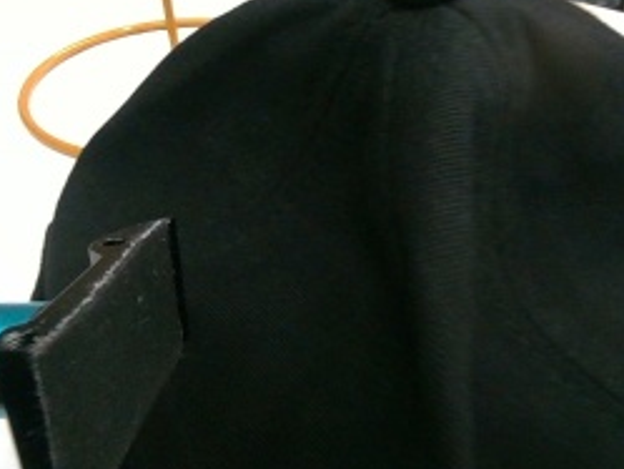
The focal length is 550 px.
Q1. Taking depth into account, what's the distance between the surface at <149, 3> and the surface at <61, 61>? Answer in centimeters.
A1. The distance is about 10.1 cm.

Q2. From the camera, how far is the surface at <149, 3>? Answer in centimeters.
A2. The depth is 39.2 cm.

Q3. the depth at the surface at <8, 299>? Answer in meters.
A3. Around 0.189 m.

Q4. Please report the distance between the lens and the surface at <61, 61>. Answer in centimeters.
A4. About 32.0 cm from the camera.

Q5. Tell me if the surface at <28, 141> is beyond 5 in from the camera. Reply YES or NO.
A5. YES

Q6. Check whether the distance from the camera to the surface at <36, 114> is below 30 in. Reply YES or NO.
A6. YES

